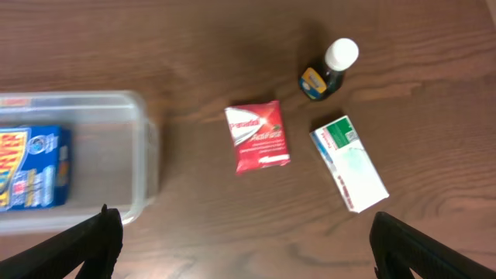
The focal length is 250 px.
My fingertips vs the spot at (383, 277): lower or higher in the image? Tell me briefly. The fingertips are higher in the image.
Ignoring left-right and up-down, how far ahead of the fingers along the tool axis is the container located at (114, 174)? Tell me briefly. About 21.1 cm, forward only.
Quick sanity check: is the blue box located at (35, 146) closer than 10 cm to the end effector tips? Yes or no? No
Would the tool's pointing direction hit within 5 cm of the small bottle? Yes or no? No
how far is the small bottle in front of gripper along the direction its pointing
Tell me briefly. Looks like 24.1 cm.
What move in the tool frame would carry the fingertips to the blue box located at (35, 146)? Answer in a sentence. Using the gripper's own axes, the move from the fingertips to the blue box located at (35, 146) is 25.6 cm to the left, 6.3 cm down and 19.7 cm forward.
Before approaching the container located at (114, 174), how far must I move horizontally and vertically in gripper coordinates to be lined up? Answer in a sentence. Shift 17.7 cm to the left and 11.2 cm down.
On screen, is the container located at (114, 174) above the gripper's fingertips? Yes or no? Yes.
